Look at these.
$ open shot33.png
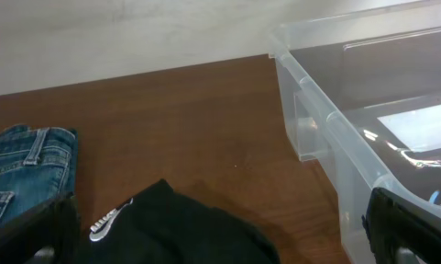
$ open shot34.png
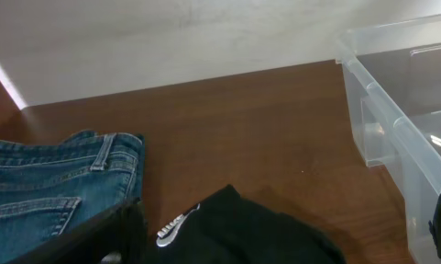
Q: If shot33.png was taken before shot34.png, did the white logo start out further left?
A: yes
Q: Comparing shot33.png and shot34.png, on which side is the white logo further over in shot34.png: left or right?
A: right
